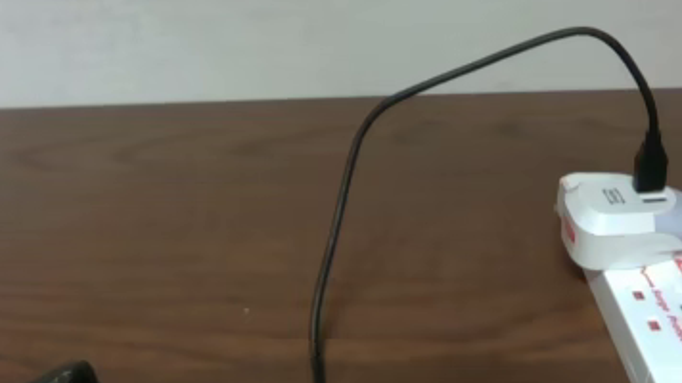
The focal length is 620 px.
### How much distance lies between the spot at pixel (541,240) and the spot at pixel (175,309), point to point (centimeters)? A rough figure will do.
Approximately 23 centimeters

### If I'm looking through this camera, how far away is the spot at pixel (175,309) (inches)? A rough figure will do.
Approximately 15 inches

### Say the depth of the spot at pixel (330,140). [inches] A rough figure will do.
Approximately 21 inches

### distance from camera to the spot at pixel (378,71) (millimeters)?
Approximately 610 millimeters

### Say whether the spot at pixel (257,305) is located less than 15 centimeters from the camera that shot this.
No

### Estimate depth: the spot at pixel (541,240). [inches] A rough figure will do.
Approximately 15 inches

